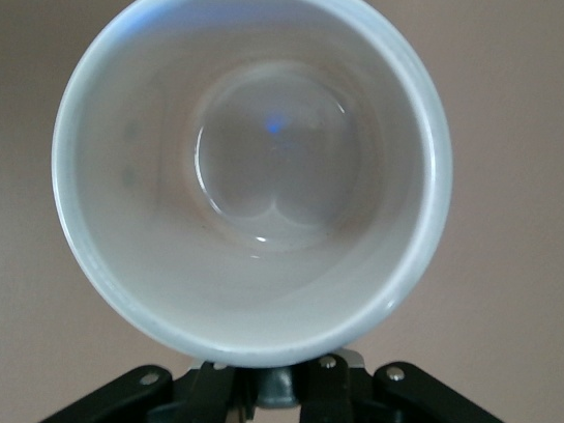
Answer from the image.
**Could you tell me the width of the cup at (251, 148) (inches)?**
4.2

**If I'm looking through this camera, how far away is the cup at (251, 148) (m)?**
0.182

